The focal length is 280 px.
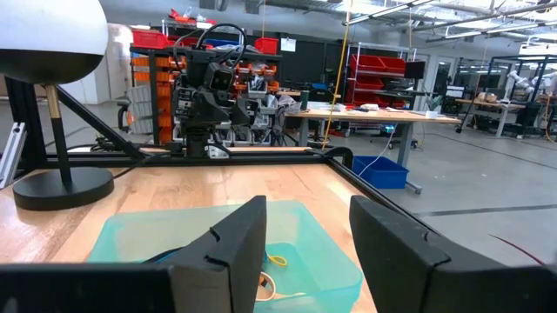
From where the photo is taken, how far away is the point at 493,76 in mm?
5318

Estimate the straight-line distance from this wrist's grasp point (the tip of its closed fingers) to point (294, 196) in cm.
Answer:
49.5

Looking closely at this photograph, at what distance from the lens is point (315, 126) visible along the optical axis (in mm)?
3627

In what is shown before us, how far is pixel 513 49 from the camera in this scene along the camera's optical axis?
17.922 ft

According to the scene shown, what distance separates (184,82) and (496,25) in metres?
6.64

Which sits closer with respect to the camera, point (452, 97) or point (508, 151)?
point (508, 151)

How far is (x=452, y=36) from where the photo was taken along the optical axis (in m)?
5.28

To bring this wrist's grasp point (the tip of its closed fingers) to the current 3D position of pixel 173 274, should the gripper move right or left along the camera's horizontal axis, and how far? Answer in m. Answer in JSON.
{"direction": "left", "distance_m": 0.024}

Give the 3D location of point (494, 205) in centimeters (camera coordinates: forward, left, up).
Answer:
(259.0, -197.9, -43.2)

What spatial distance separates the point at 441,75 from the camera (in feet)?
18.15

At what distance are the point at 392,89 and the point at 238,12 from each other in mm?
2932

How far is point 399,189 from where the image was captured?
2.82 metres

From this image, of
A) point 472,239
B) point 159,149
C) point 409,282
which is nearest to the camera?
point 409,282

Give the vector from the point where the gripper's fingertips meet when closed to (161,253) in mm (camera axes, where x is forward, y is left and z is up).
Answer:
(243, 160, -100)

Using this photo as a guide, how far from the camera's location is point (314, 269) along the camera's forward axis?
14.45 inches

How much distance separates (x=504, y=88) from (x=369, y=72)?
3171 mm

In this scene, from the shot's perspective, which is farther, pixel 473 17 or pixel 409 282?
pixel 473 17

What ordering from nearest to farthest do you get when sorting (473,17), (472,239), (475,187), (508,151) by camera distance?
(472,239), (475,187), (508,151), (473,17)

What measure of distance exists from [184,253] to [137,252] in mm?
360

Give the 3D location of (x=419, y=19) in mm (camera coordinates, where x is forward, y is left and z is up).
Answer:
(5206, -2584, 2591)

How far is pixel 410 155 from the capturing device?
159.83 inches

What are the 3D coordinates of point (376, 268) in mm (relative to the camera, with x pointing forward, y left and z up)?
(84, -28, -33)

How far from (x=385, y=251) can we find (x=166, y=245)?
36.2cm

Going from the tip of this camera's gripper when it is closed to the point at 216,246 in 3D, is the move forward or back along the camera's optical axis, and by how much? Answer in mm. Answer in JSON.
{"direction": "back", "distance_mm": 44}

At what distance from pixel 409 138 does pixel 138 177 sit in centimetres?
280.3

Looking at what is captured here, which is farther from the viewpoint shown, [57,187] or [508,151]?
[508,151]

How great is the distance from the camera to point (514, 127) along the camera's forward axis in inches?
208.36
